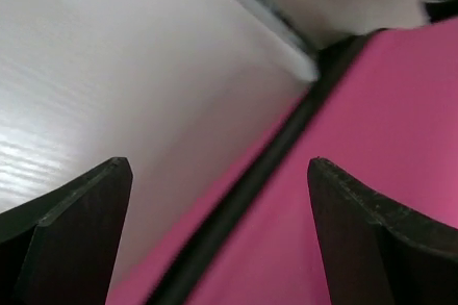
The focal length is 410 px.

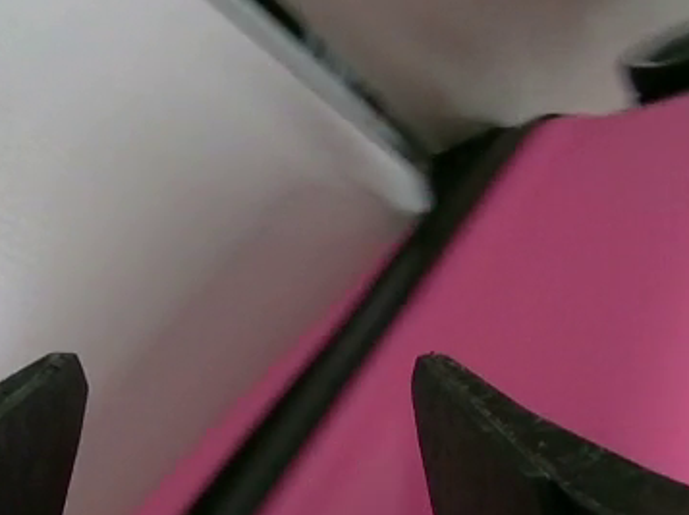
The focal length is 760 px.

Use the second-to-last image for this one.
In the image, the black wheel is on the right.
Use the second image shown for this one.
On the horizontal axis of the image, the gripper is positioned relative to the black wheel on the left.
